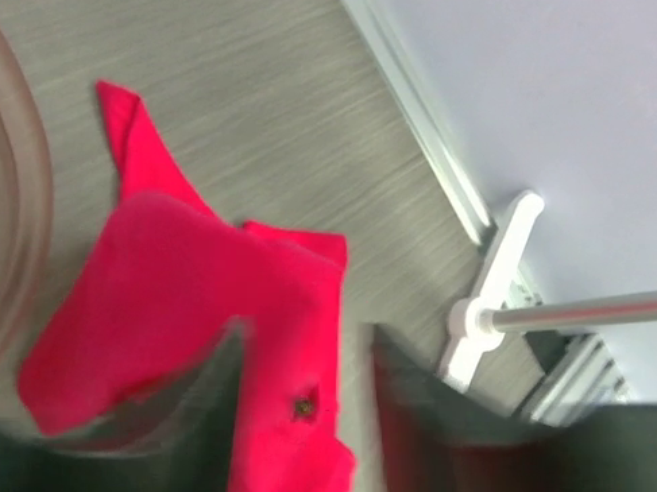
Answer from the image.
<question>Which of pixel (x=453, y=97) and pixel (x=162, y=458) is the camera farther from?</question>
<answer>pixel (x=453, y=97)</answer>
<question>I'm trying to figure out if pixel (x=319, y=487) or pixel (x=211, y=444) is closer to the camera. Which?</question>
<answer>pixel (x=211, y=444)</answer>
<question>what is distance of pixel (x=552, y=414) to the camera
[cm]</question>
<answer>approximately 61.7 centimetres</answer>
<question>What's the distance to pixel (x=173, y=441) from the camera position in cm?</question>
<answer>approximately 7.0 centimetres</answer>
<question>What is the depth value of pixel (x=217, y=134) in cm?</question>
<answer>approximately 47.6 centimetres</answer>
